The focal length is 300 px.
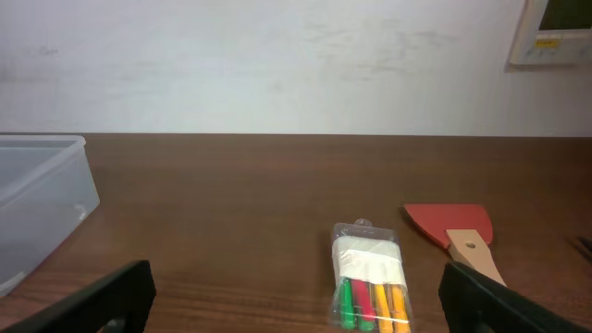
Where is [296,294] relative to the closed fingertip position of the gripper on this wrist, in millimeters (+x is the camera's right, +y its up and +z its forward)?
(3, -88, 191)

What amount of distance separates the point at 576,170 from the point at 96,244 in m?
0.707

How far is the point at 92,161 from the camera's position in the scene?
542 millimetres

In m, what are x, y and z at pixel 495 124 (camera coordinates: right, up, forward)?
(0.404, 0.082, 0.595)

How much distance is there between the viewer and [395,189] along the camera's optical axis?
1.452 feet

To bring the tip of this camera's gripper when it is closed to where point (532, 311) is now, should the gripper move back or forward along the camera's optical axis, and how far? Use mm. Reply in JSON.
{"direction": "back", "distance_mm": 32}

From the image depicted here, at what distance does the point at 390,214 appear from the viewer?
1.284 ft

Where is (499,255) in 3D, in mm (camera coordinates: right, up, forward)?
(225, -98, 323)

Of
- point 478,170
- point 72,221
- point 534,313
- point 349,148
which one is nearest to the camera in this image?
point 534,313

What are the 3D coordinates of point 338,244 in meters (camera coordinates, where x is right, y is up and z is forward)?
(0.043, -0.077, 0.291)

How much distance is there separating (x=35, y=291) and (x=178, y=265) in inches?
5.35

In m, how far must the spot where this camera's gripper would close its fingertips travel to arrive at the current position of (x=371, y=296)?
0.186

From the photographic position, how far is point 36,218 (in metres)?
0.312

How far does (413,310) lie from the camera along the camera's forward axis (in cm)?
26.9

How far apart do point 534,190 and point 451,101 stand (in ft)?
0.731

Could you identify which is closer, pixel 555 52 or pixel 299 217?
pixel 299 217

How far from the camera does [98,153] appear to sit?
574mm

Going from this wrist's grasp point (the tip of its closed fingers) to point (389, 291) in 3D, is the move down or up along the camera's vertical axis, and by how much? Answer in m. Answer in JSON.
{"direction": "down", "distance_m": 0.073}

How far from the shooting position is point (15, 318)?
27.1cm

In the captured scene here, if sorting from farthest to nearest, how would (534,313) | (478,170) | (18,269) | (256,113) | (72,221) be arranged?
(256,113), (478,170), (72,221), (18,269), (534,313)

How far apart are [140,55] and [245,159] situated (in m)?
0.302

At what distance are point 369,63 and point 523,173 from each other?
1.034 feet

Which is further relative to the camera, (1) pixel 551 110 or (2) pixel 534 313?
(1) pixel 551 110

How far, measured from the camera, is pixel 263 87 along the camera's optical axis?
598mm

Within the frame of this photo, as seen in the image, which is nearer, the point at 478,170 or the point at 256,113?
the point at 478,170

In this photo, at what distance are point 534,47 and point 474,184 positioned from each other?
280 mm

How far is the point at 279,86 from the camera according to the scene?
59.4 centimetres
